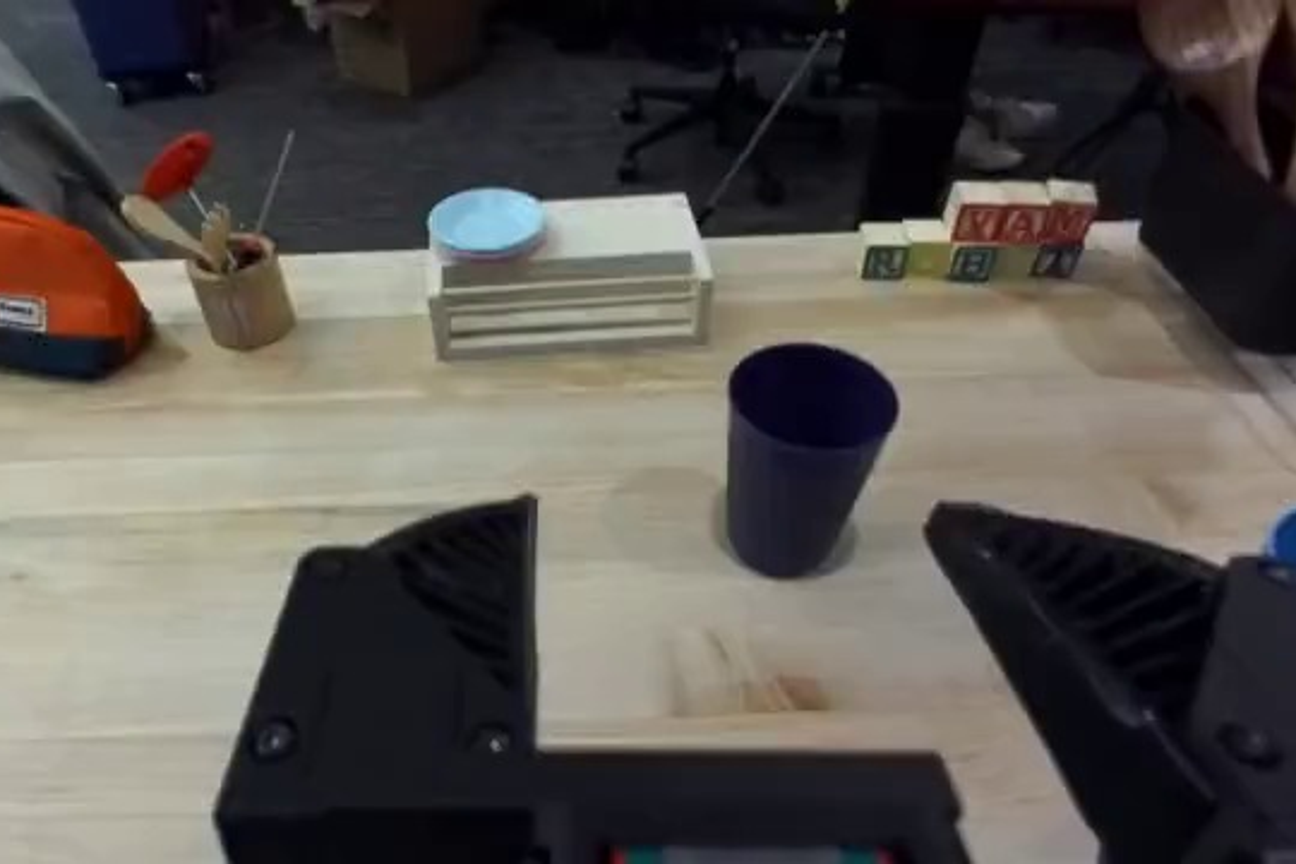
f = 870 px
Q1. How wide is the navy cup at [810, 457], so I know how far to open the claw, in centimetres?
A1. I'd say 6.3 centimetres.

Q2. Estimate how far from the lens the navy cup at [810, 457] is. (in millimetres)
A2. It's roughly 372 millimetres from the lens.

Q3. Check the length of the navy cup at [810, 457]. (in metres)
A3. close to 0.116 metres

